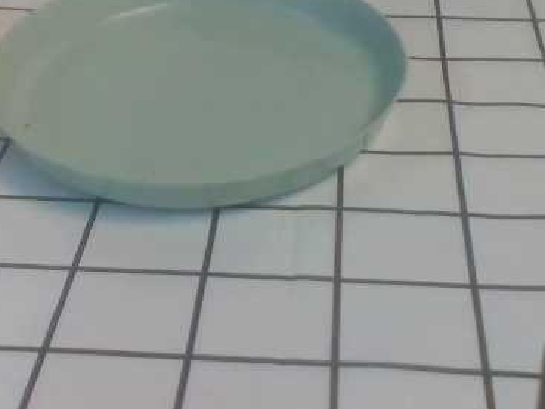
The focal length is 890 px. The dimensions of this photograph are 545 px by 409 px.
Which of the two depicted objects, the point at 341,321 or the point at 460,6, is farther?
the point at 460,6

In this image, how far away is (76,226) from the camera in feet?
1.17

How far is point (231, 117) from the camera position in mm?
407

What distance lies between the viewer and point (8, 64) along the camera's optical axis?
0.42m

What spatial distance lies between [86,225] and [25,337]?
6.1 cm

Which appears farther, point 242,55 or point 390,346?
point 242,55

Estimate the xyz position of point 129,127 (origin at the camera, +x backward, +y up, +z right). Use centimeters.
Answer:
(-40.2, 3.4, -6.4)

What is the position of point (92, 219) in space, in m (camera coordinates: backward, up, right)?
(-0.359, -0.006, -0.072)

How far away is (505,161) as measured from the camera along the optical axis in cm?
38.6

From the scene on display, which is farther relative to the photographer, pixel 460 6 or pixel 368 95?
pixel 460 6

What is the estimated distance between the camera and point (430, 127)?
1.332ft

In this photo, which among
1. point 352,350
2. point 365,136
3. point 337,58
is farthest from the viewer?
point 337,58

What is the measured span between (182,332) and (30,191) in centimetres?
10.5

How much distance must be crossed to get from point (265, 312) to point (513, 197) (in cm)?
12.0

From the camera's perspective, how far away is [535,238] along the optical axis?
347mm

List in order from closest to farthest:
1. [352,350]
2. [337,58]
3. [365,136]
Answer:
[352,350] → [365,136] → [337,58]

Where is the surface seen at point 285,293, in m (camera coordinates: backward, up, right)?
(-0.325, -0.032, 0.005)

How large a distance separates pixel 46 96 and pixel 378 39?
0.528 ft

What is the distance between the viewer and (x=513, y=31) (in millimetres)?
472

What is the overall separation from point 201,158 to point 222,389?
4.84 inches

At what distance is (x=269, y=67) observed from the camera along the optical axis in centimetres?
44.0

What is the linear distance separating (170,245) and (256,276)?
0.124 feet

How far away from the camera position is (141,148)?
1.279 ft
